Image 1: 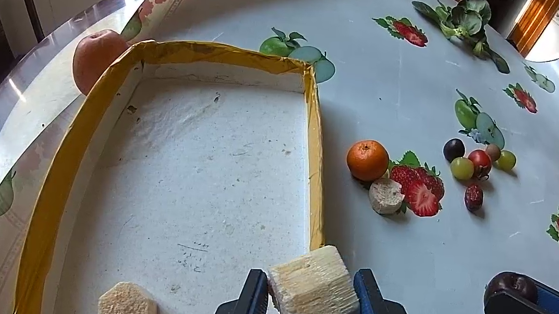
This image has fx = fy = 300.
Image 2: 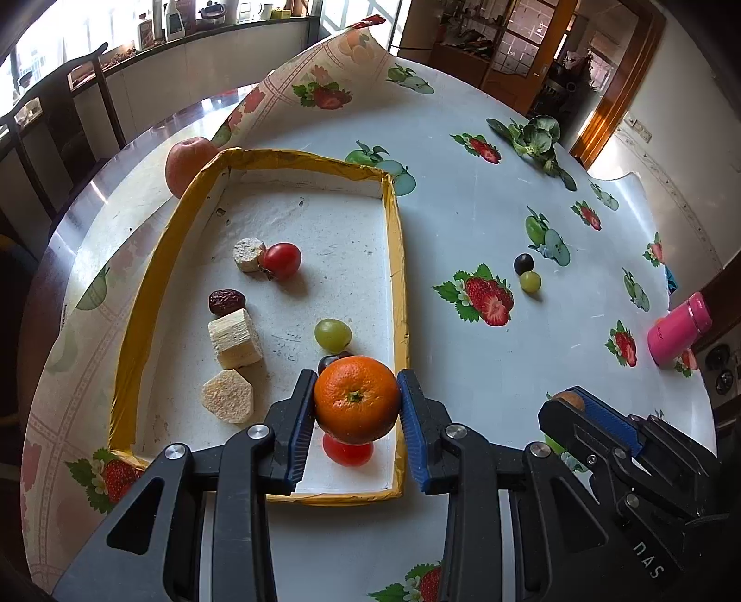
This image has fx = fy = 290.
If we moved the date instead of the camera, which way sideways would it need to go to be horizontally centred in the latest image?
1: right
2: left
1
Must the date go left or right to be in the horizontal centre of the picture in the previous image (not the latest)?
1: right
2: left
2
